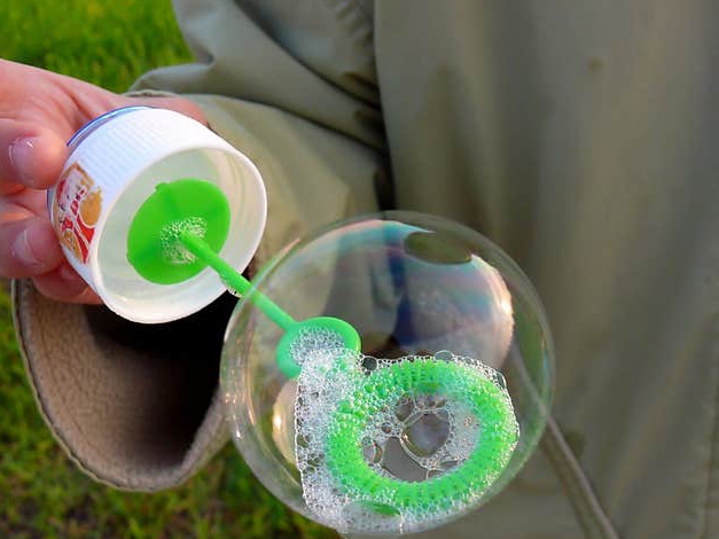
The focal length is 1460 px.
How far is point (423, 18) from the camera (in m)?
0.253
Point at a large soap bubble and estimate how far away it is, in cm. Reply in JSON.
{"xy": [400, 382], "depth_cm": 21.4}
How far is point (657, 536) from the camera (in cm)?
28.5
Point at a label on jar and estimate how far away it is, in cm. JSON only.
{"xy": [77, 210], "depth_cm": 20.1}
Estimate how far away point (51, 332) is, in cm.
23.7
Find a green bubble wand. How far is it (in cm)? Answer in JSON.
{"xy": [196, 248], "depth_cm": 20.8}
